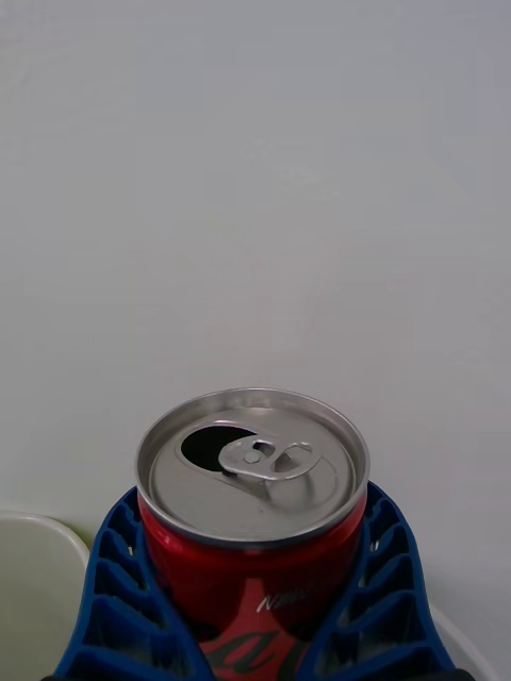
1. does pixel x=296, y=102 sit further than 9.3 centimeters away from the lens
yes
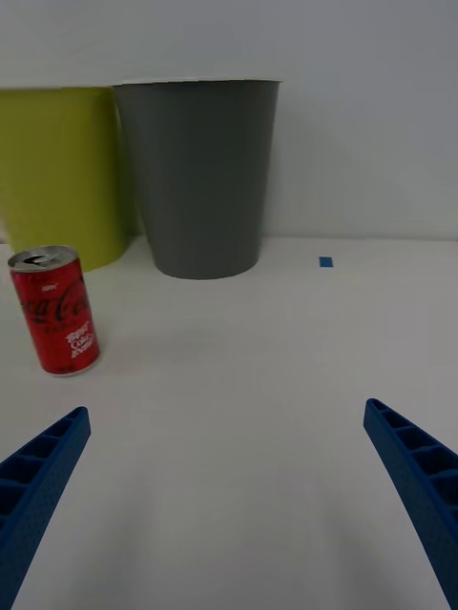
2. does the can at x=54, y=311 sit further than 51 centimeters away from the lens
no
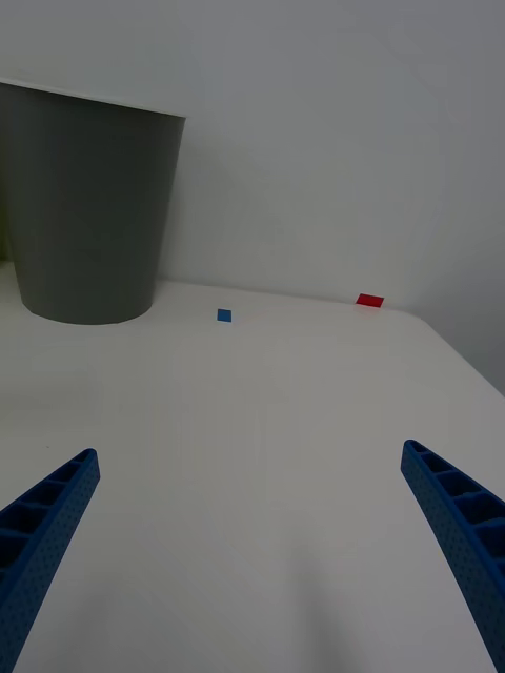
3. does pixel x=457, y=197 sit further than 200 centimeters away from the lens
no
